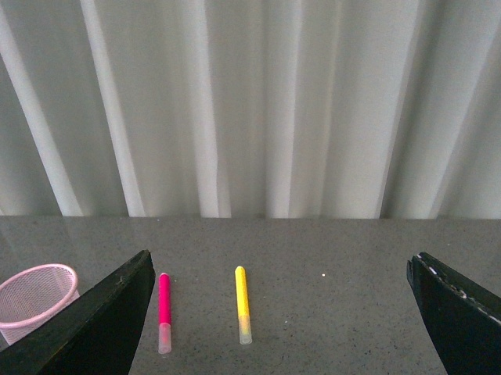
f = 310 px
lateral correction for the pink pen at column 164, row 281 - left
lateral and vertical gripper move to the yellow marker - left 0.8 in, down 11.6 in
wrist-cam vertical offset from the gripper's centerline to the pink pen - down 11.7 in
